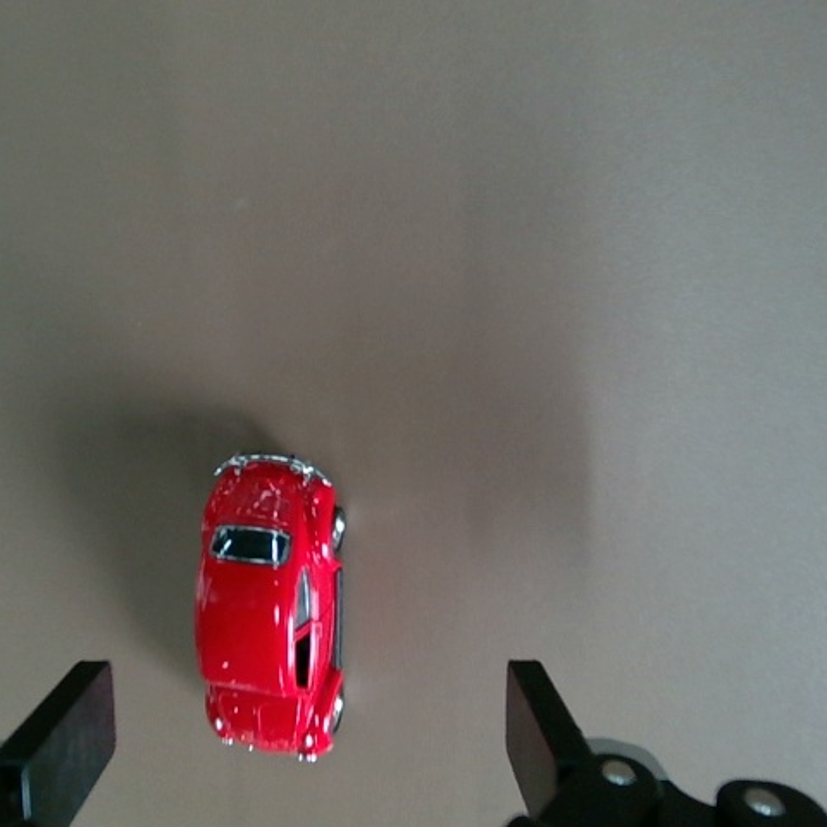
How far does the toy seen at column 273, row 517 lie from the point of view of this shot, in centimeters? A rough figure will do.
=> It's 20 centimeters away.
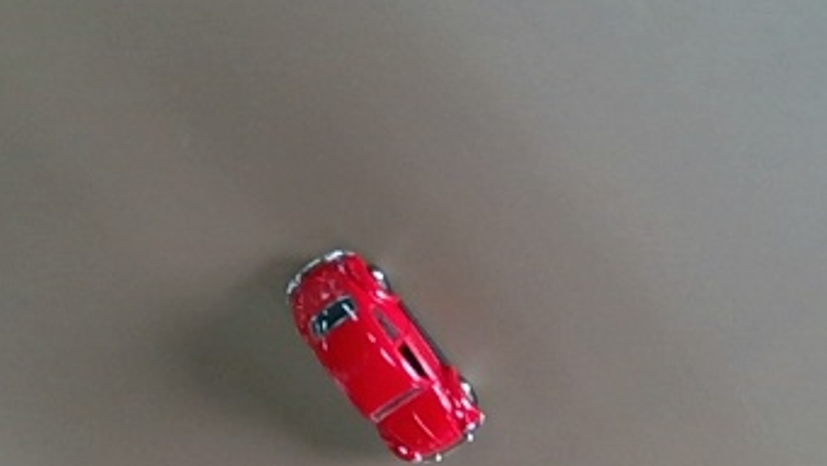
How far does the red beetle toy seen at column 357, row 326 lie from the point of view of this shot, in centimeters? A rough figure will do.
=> It's 42 centimeters away.
